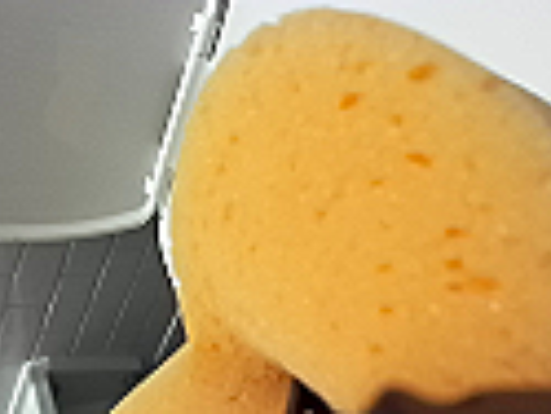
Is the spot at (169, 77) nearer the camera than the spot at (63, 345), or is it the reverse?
The spot at (169, 77).

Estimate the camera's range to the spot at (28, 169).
About 402 mm.

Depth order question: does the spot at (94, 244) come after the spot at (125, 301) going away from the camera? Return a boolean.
False

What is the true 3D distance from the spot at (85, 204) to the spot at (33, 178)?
About 59 mm.

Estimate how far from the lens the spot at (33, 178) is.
About 406 mm.

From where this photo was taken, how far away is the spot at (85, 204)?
About 434 mm.

